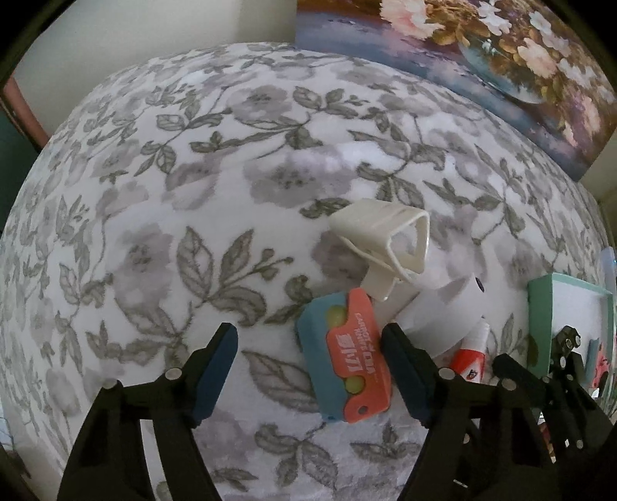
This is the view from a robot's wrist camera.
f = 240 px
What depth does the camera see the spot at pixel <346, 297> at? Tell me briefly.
It's about 4.7 inches away.
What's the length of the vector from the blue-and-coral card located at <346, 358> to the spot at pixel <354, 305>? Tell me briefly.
approx 1.1 inches
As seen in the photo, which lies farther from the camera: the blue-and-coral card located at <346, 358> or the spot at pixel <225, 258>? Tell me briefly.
the spot at pixel <225, 258>
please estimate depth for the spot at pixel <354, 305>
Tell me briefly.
It's 4.6 inches away.
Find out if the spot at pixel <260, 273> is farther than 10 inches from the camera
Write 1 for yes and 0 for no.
0
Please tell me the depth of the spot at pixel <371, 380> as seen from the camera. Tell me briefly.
It's 4.2 inches away.
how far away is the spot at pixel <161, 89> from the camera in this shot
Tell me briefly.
Its depth is about 8.3 inches.
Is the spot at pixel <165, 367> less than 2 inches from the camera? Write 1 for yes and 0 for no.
0
